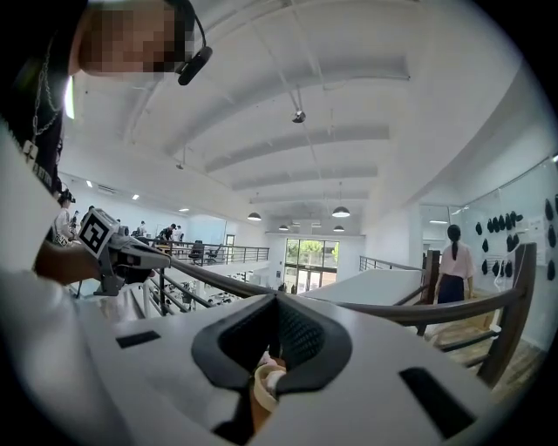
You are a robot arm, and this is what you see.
Question: What's the distance to pixel (282, 164) from the camera position (feet)?
Answer: Approximately 12.7 feet

Question: What's the distance to pixel (319, 234) from the camera position (feet)?
Answer: Approximately 22.1 feet

Question: What's the distance to pixel (352, 164) from the camera position (feet)?
Answer: Approximately 11.1 feet

Question: What's the distance to pixel (240, 152) from the camera position (feet)?
Answer: Approximately 11.3 feet

Question: What's the distance to pixel (323, 211) from the camera position (feet)?
Answer: Approximately 22.0 feet

Question: What's the distance to pixel (350, 197) from the camera position (feet)?
Answer: Approximately 15.7 feet

